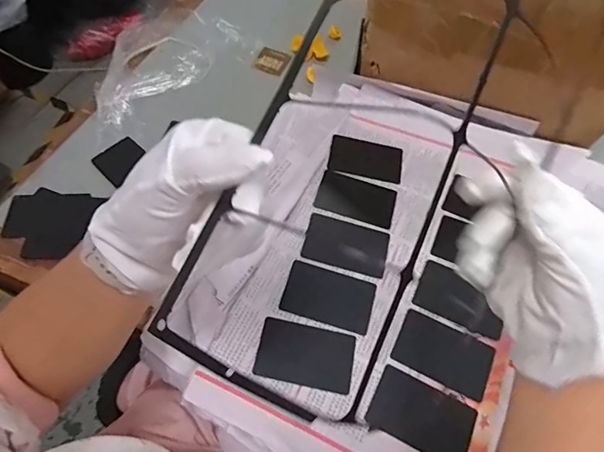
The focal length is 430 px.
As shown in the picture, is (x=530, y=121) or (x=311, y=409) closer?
(x=311, y=409)

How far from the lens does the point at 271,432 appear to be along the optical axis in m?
0.346

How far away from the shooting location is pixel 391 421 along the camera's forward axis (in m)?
0.363

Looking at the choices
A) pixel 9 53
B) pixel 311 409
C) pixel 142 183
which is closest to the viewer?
pixel 142 183

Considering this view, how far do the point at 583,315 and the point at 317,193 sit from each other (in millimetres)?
283

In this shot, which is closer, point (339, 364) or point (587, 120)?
point (339, 364)

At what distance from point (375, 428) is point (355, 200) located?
0.747 feet

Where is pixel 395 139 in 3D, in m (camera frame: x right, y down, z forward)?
(0.113, -0.103, 0.518)

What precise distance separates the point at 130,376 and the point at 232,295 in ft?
1.322

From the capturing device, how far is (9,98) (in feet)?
4.416

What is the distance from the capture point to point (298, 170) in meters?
0.477

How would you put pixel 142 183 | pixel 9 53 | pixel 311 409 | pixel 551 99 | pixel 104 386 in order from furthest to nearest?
1. pixel 9 53
2. pixel 104 386
3. pixel 551 99
4. pixel 311 409
5. pixel 142 183

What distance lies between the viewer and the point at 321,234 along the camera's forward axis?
0.446 meters

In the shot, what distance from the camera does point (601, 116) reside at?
0.452m

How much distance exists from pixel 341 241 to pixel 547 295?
0.230 m

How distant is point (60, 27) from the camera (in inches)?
55.69

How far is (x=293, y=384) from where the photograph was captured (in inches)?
14.56

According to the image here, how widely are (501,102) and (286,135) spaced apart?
0.794 feet

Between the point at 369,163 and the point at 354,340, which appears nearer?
the point at 354,340

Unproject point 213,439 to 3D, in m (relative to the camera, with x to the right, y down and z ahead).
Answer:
(-0.098, 0.237, 0.479)

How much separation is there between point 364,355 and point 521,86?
324 millimetres

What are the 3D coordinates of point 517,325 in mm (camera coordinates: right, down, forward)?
(131, 60, 263)

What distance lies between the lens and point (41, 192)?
1.568 ft
